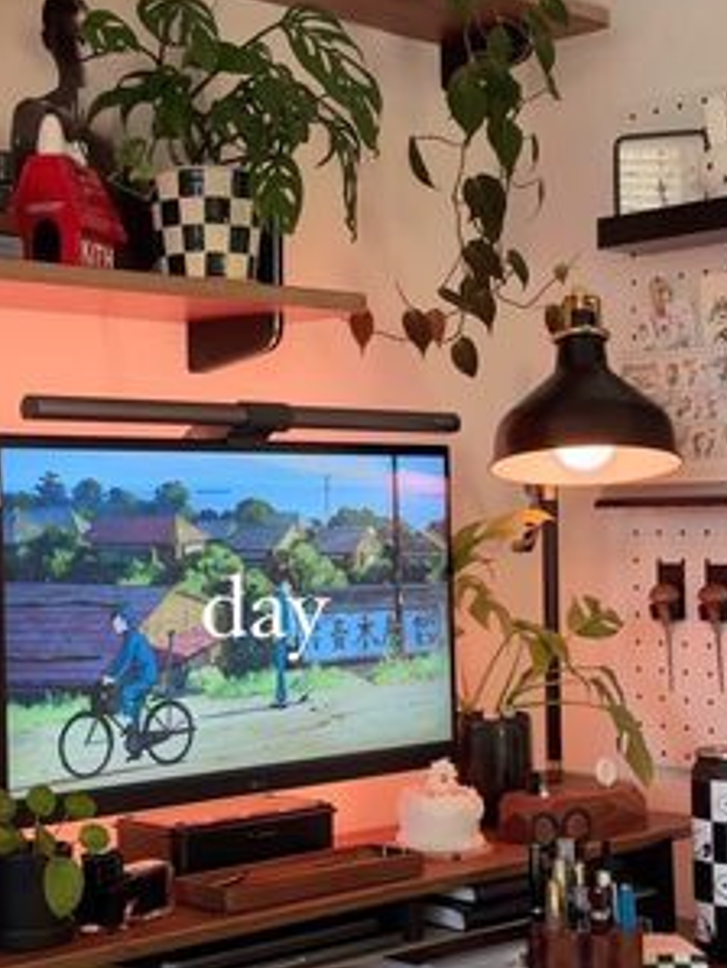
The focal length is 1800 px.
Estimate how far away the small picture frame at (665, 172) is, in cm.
220.7
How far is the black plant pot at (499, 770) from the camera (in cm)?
205.5
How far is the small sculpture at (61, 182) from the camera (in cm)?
172.4
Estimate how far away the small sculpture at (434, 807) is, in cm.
188.0
